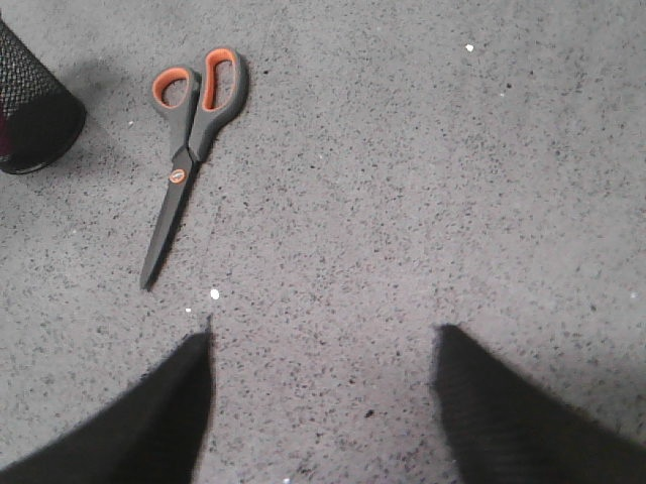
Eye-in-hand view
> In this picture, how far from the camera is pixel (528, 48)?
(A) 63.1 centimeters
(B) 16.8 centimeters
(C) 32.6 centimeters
C
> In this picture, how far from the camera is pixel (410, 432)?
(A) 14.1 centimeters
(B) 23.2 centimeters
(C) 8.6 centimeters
B
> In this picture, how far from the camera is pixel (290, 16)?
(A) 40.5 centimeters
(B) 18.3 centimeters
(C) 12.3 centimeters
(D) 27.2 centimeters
A
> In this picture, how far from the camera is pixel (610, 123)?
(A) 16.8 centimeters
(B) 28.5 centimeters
B
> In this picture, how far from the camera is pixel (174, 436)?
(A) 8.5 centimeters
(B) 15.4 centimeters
A
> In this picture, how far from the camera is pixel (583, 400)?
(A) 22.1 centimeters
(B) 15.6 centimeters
A
